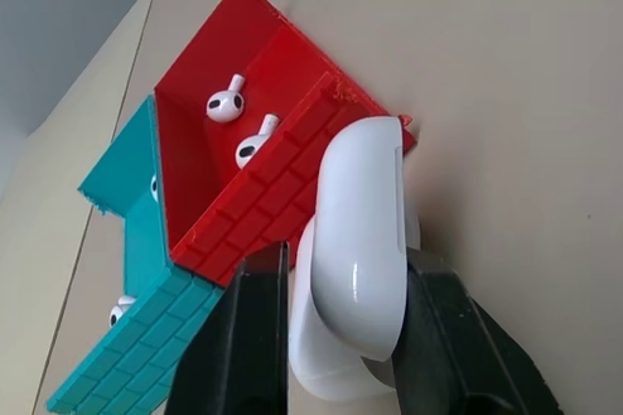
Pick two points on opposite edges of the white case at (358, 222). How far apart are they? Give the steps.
Physical span ≈ 5.4 cm
Edge pixels: (337, 402), (371, 117)
Span in the image = √((371 − 337)² + (402 − 117)²) = 287 px
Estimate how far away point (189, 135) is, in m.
0.24
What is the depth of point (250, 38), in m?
0.25
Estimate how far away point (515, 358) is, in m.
0.07
